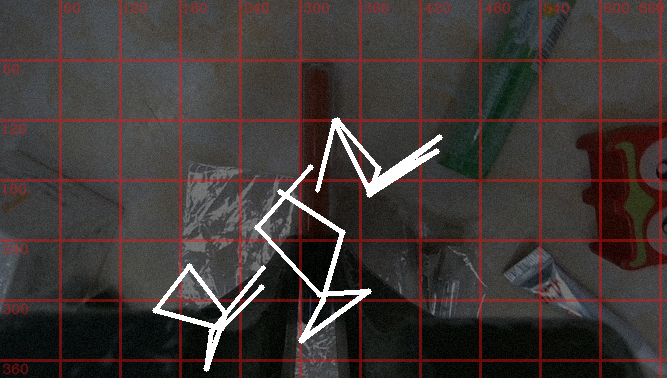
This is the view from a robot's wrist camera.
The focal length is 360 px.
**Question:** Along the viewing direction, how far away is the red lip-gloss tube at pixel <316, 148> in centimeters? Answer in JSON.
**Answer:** {"result_cm": 12.7}

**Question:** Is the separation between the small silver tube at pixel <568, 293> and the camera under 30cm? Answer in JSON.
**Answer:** {"result": true}

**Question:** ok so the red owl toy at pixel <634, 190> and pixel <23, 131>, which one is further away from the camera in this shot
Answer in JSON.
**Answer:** {"result": "pixel <23, 131>"}

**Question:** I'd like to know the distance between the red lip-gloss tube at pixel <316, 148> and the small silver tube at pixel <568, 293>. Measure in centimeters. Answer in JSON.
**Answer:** {"result_cm": 11.1}

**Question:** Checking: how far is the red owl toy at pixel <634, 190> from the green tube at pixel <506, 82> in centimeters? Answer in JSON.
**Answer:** {"result_cm": 5.6}

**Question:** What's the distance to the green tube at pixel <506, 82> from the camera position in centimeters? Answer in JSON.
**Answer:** {"result_cm": 11.9}

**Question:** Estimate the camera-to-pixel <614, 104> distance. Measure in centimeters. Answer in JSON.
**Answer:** {"result_cm": 13.3}

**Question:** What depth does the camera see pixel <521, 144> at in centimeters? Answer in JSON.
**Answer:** {"result_cm": 13.9}

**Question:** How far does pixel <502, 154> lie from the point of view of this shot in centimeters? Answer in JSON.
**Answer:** {"result_cm": 14.0}

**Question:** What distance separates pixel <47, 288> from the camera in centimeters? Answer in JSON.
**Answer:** {"result_cm": 13.3}

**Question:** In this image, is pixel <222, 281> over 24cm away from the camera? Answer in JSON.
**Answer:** {"result": false}

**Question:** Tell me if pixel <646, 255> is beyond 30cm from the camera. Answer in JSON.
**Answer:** {"result": false}

